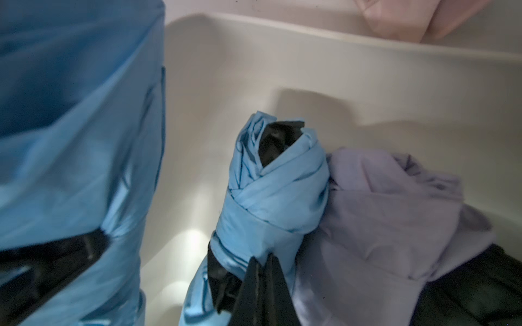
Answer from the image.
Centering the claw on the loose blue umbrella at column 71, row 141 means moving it 6 cm left and 7 cm up.
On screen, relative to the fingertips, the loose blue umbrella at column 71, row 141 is higher.
